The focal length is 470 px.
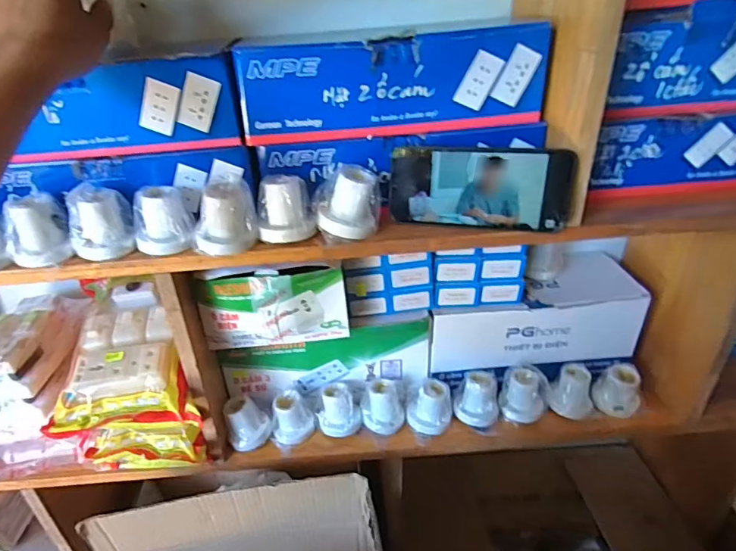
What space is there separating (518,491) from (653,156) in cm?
66.4

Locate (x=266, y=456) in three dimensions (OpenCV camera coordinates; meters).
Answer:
(-0.133, 0.234, 0.598)

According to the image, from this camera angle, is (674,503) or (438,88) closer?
(438,88)

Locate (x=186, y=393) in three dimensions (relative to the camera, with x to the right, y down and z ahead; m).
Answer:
(-0.208, 0.135, 0.520)

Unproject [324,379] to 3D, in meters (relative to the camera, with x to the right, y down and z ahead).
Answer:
(-0.060, 0.141, 0.632)

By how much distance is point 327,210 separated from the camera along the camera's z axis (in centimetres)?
45.4

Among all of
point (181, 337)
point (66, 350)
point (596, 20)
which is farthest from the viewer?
point (66, 350)

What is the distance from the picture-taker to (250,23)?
20.30 inches

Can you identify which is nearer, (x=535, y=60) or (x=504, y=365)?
(x=535, y=60)

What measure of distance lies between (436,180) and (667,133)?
242 millimetres

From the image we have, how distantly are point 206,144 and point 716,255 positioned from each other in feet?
1.892

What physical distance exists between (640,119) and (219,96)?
0.409 metres

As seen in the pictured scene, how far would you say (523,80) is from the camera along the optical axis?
45.2 cm

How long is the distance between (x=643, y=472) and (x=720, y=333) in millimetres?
391

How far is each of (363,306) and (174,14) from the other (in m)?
0.398

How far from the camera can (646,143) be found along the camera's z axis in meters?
0.491

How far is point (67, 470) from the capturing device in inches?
22.76

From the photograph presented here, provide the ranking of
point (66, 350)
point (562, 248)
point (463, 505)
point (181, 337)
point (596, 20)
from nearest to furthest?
point (596, 20)
point (181, 337)
point (66, 350)
point (562, 248)
point (463, 505)

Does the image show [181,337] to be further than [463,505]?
No

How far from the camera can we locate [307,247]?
451 mm

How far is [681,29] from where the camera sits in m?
0.433

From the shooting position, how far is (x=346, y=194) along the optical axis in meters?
0.440

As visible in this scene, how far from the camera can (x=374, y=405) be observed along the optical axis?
618 mm
